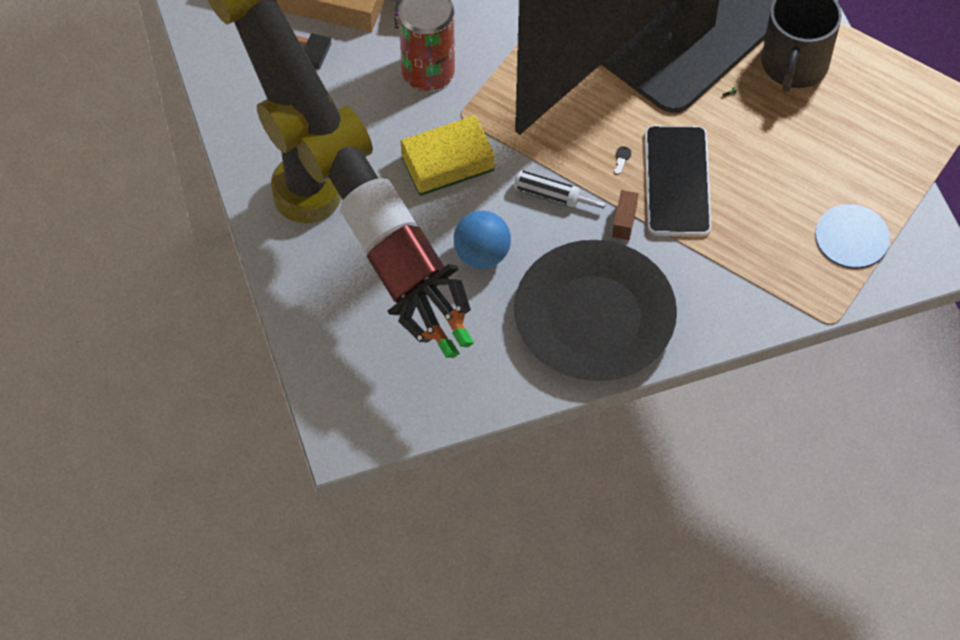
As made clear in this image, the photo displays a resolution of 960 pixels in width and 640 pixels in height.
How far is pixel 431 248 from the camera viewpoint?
7.235 feet

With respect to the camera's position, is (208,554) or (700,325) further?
(208,554)

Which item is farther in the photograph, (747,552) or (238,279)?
(238,279)

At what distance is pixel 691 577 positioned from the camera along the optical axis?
2989 millimetres

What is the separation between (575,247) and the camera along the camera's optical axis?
2326mm

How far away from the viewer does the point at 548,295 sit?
7.572ft

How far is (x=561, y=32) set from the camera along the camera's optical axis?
7.298 feet

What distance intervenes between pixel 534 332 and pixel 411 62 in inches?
14.90

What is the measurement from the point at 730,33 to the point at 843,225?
0.984ft

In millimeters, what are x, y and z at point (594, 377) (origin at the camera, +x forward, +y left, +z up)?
(2241, -128, -64)

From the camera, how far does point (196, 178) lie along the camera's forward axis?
312.8 cm

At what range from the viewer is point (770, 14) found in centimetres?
240.1

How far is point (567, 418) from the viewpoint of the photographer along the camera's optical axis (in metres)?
2.260

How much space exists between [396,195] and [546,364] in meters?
0.252

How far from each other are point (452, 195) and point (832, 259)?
1.479 feet

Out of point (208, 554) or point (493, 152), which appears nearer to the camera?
point (493, 152)

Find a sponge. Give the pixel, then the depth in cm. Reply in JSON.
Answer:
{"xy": [447, 155], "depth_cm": 236.8}

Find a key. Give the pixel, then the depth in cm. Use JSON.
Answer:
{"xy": [622, 157], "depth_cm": 240.4}

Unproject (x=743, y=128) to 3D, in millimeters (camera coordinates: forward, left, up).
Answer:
(2429, -318, 231)
